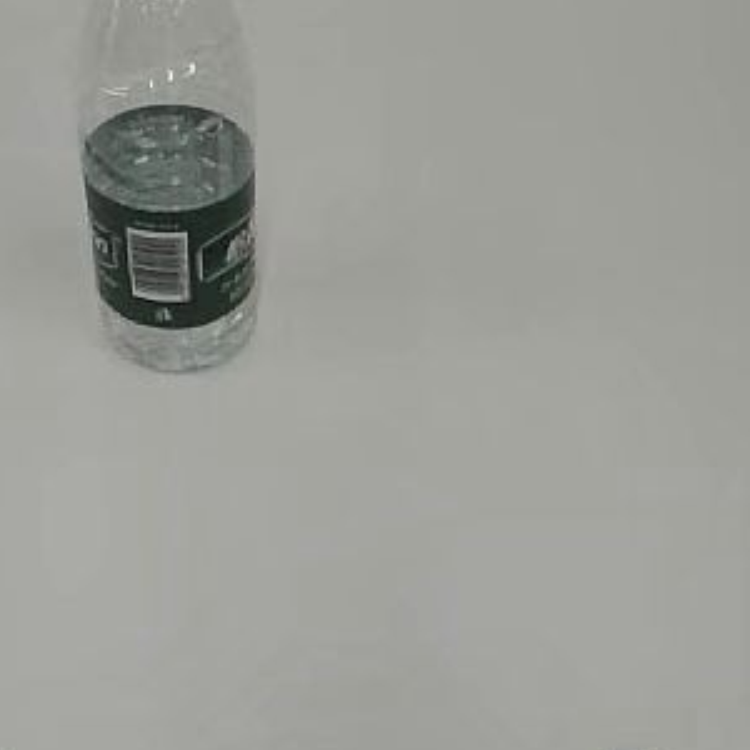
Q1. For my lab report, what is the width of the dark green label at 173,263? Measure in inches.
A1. 2.2 in

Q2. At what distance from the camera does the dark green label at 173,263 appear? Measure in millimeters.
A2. 430 mm

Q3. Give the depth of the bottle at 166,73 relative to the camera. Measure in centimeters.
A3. 39.1 cm

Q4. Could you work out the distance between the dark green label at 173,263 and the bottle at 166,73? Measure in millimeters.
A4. 64 mm

